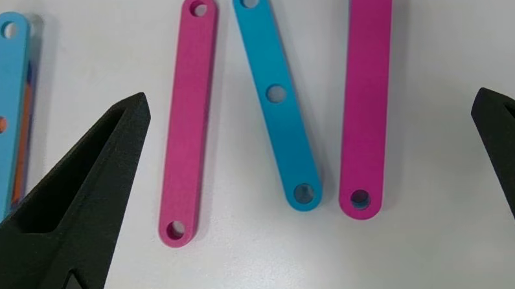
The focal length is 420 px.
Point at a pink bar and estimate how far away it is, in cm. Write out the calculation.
Pixel: (195, 37)
Endpoints: (169, 118), (206, 122)
Apparent size = sqrt((206 - 169)^2 + (122 - 118)^2) = 37 px
Actual size ≈ 1.9 cm
Distance = focal length * actual size / apparent size = 420 * 1.9 / 37 = 21.6 cm
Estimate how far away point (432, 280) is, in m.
0.196
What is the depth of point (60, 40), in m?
0.229
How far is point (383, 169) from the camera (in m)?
0.204
